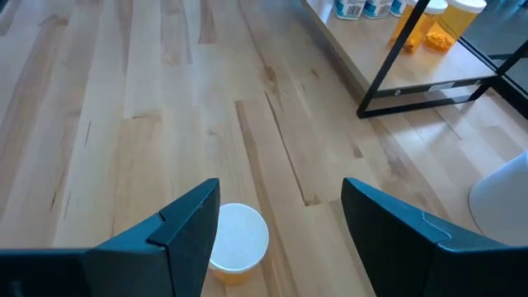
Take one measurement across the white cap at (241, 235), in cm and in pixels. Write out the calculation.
Real span ≈ 4.2 cm
Opposite edges: (235, 273), (247, 207)
Span in the image = sqrt((247 - 235)^2 + (273 - 207)^2) = 67 px
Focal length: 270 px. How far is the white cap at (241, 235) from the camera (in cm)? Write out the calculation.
Distance = focal length * real span / span in the image = 270 * 4.2 / 67 = 16.9 cm
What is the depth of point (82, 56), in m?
0.363
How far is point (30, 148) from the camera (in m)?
0.270
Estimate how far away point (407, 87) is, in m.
0.315
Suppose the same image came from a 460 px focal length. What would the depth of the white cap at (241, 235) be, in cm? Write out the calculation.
Distance = focal length * real span / span in the image = 460 * 4.2 / 67 = 28.8 cm
